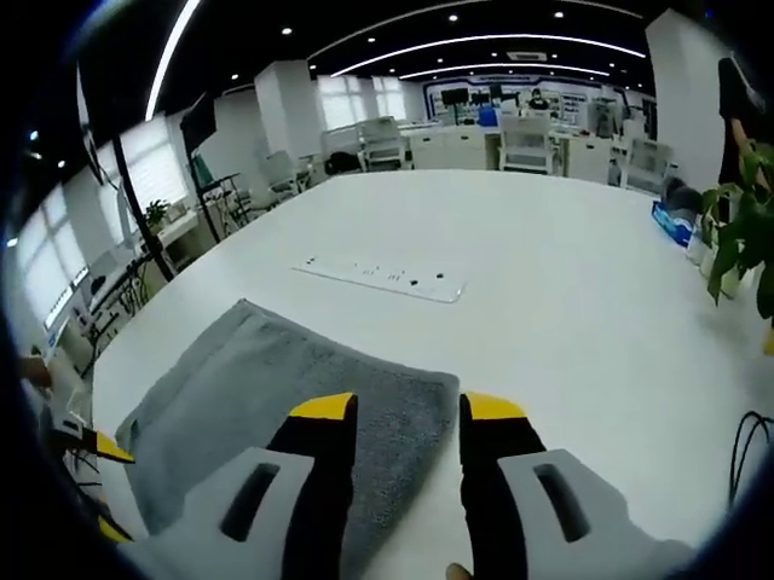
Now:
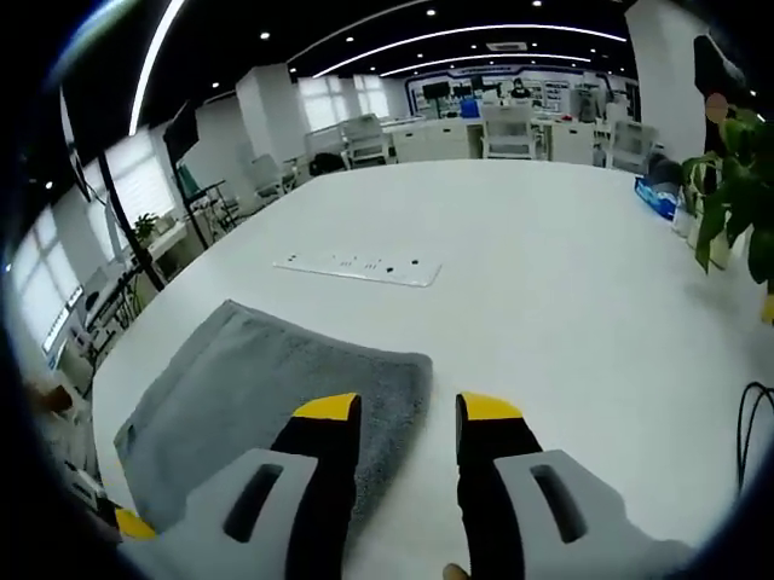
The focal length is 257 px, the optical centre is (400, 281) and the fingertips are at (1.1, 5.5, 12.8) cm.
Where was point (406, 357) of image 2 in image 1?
[434, 375]
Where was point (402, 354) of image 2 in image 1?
[429, 372]
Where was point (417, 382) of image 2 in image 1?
[444, 401]
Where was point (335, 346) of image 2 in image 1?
[360, 359]
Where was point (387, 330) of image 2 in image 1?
[413, 346]
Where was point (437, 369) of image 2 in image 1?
[461, 387]
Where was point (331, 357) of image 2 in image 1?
[357, 371]
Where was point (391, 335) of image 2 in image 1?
[417, 351]
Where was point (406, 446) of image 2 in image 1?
[432, 462]
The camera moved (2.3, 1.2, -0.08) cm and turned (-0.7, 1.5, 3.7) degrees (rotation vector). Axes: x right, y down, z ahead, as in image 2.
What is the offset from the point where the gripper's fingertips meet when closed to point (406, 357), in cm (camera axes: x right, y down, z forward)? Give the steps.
Same point in image 1: (434, 375)
Lens distortion: small
Without the rotation = (434, 375) rotated by (0.7, -1.5, -3.7) degrees = (433, 369)
Parallax in x = 433 - 406 = 27 px
Pixels from centre = 433 - 400 = 33 px
Depth = (focal length * move right - pixels from centre * move ahead) / parallax = (257 * 2.3 - 33 * (-0.08)) / 27 = (591.1 - (-2.64)) / 27 = 593.74 / 27 = 22.0 cm
Right of the camera ≈ 0.6 cm
Down from the camera ≈ 6.7 cm
From the fingertips = (right, down, depth) - fingertips = (0.6, 6.7, 22.0) - (1.1, 5.5, 12.8) = (-0.5, 1.2, 9.2) cm
Would the fingertips close on that exact spot? no
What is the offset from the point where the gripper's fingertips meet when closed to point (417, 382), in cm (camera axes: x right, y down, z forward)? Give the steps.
Same point in image 1: (444, 401)
Lens distortion: too large to triangulate
Depth by eye ≈ 18.8 cm
Right of the camera ≈ 1.3 cm
Down from the camera ≈ 7.9 cm
From the fingertips = (right, down, depth) - fingertips = (1.3, 7.9, 18.8) - (1.1, 5.5, 12.8) = (0.2, 2.4, 6.0) cm
Would the fingertips close on that exact spot? no
